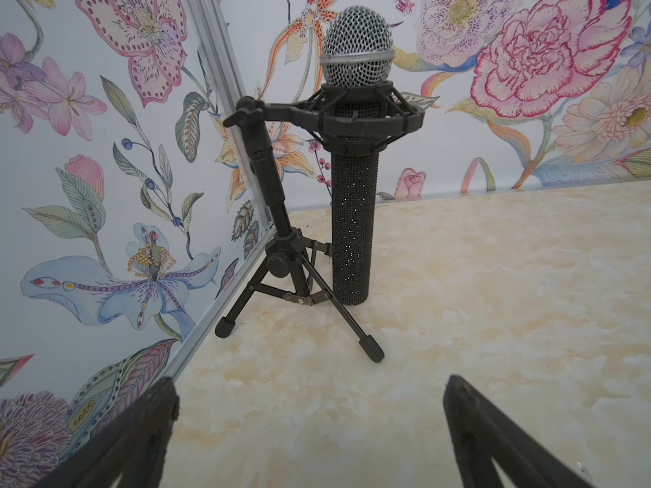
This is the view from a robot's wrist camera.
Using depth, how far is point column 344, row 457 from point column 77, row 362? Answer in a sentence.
The straight-line distance between point column 344, row 457 and point column 77, row 362 is 10.4in.
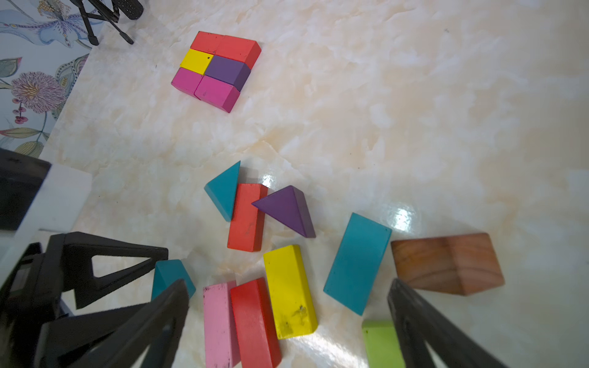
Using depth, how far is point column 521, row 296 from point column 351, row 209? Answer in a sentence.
The straight-line distance between point column 521, row 296 and point column 351, row 209 is 4.3in.
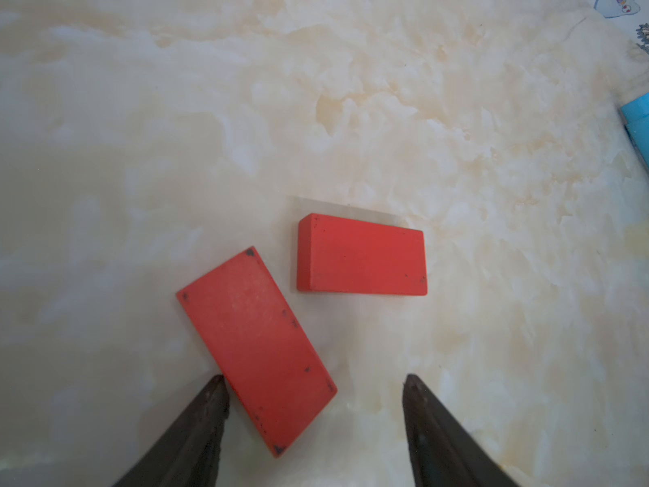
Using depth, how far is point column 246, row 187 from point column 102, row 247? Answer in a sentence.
The straight-line distance between point column 246, row 187 and point column 102, row 247 is 2.1in.
